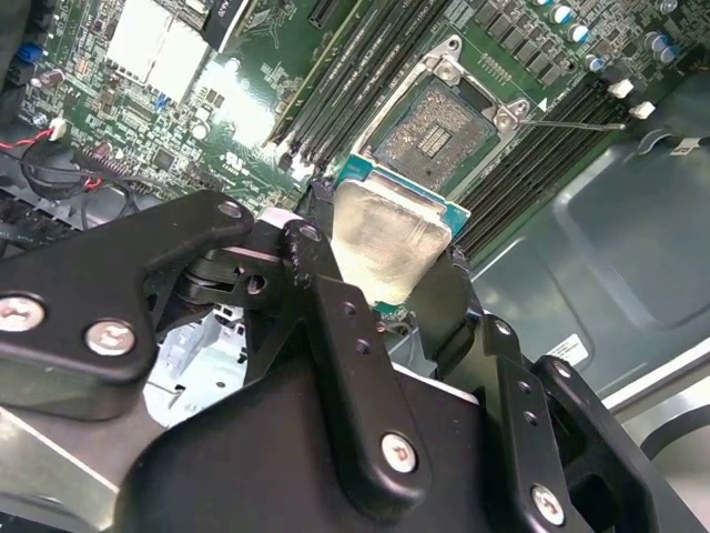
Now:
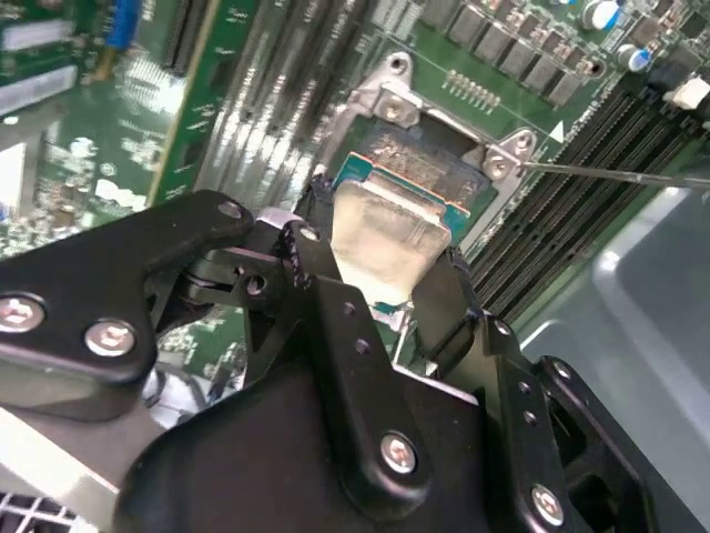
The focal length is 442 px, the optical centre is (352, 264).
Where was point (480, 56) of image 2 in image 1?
[504, 46]
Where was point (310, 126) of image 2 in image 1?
[390, 76]
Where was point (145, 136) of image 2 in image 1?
[279, 64]
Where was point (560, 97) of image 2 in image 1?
[548, 80]
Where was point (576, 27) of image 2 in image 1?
[563, 38]
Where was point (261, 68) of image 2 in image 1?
[369, 32]
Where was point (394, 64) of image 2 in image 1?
[450, 44]
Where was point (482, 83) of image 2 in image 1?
[502, 65]
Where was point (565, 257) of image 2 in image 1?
[536, 192]
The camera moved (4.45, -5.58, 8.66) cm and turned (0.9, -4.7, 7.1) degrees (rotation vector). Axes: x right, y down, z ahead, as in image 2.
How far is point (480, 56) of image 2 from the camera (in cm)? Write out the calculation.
In image 1: (504, 46)
Lens distortion: small
Without the rotation = (504, 46) rotated by (-0.9, 4.7, -7.1) degrees = (516, 29)
Shift in x = 516 − 480 = 36 px
Pixels from centre = 516 − 352 = 164 px
Depth = (focal length × move right − pixels from centre × move ahead) ÷ shift = (442 × 4.45 − 164 × 8.66) ÷ 36 = (1966.9 − 1420.24) ÷ 36 = 546.66 ÷ 36 = 15.2 cm
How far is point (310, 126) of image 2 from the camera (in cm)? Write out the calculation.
In image 1: (390, 76)
Lens distortion: small
Without the rotation = (390, 76) rotated by (-0.9, 4.7, -7.1) degrees = (403, 77)
Shift in x = 403 − 310 = 93 px
Pixels from centre = 403 − 352 = 51 px
Depth = (focal length × move right − pixels from centre × move ahead) ÷ shift = (442 × 4.45 − 51 × 8.66) ÷ 93 = (1966.9 − 441.66) ÷ 93 = 1525.24 ÷ 93 = 16.4 cm
